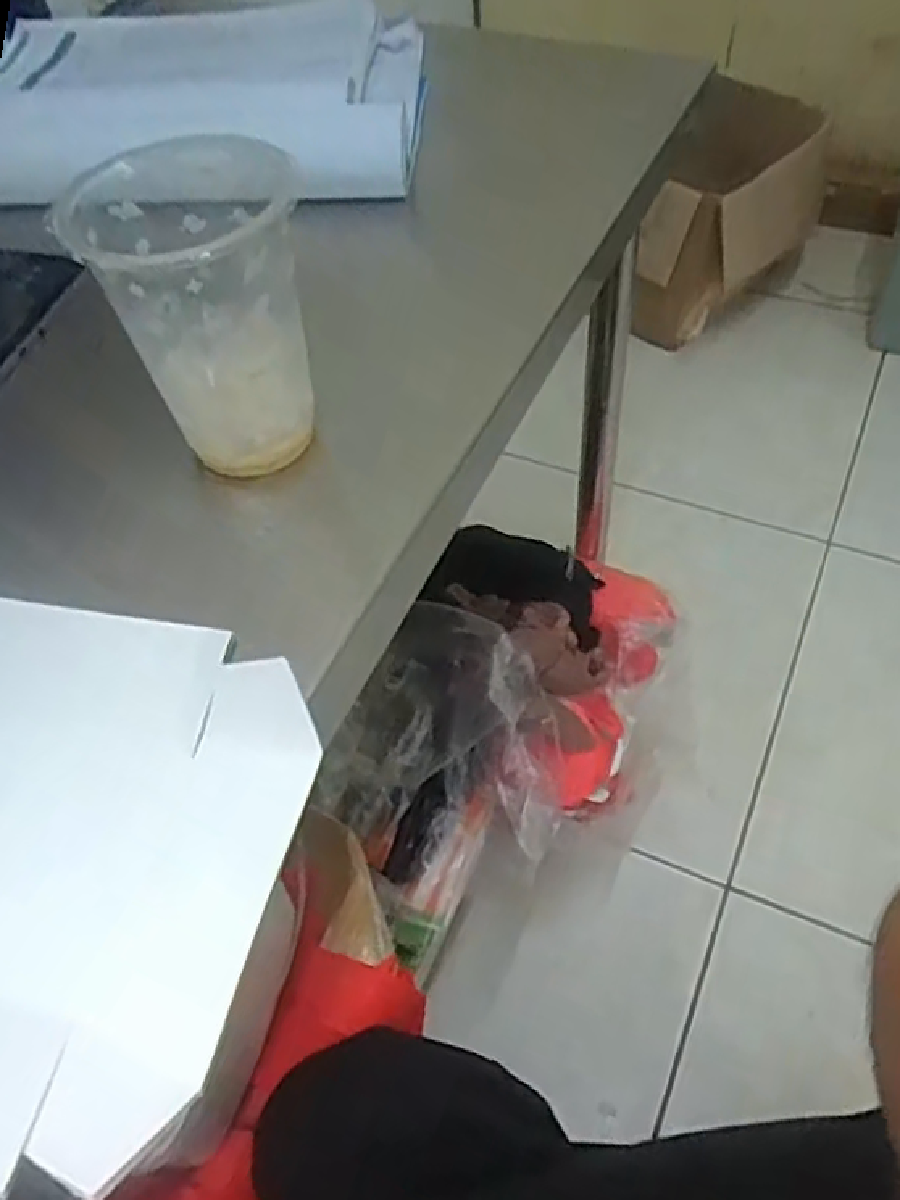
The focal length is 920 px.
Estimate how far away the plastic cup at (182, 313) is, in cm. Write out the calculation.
Endpoints: (227, 136), (227, 477)
Real span ≈ 14.8 cm
Span in pixels = 477 − 136 = 341 px
Distance from the camera = focal length × real span ÷ span in pixels = 920 × 14.8 ÷ 341 = 39.9 cm
